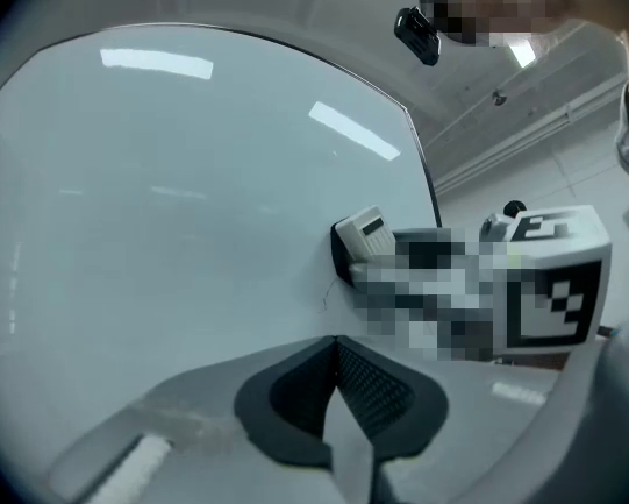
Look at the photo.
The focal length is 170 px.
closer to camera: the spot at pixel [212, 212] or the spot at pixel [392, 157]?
spot at pixel [212, 212]
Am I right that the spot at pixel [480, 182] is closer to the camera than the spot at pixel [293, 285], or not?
no
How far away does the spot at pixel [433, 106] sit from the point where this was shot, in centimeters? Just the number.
115.7
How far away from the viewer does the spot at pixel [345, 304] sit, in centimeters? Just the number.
17.7
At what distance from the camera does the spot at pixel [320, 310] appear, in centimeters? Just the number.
16.5
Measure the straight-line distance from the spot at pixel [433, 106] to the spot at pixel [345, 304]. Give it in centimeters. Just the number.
206.4
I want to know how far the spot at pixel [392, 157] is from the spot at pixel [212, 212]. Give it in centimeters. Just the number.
29.6
